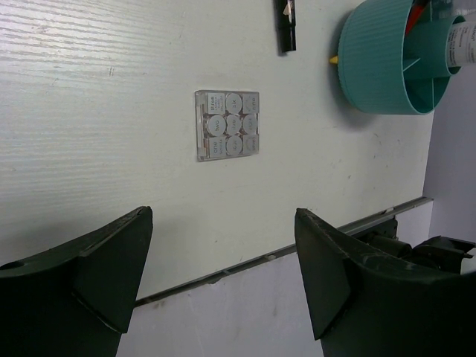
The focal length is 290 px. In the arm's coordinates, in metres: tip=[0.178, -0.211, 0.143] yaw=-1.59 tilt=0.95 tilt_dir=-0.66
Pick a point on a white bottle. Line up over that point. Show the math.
White bottle: pixel (462, 39)
Spot straight below the gripper: (130, 180)
Offset right in the image ~ 0.296 m
Offset up in the image ~ 0.136 m
Image right, in the arm's axes = (cos(yaw), sin(yaw)) = (cos(-1.59), sin(-1.59)) = (-0.019, -1.000)
Image up, in the arm's axes = (-sin(yaw), cos(yaw)) = (1.000, -0.019)
Move = offset right * image right + offset up * image up = 0.296 * (-0.019, -1.000) + 0.136 * (1.000, -0.019) = (0.130, -0.299) m
Target = tip + move = (0.178, -0.211) + (0.130, -0.299) = (0.308, -0.510) m
Distance to move = sqrt(0.130**2 + (-0.299)**2) = 0.326 m
Lined up before moving (within 0.02 m)? 0.326 >= 0.02, so no
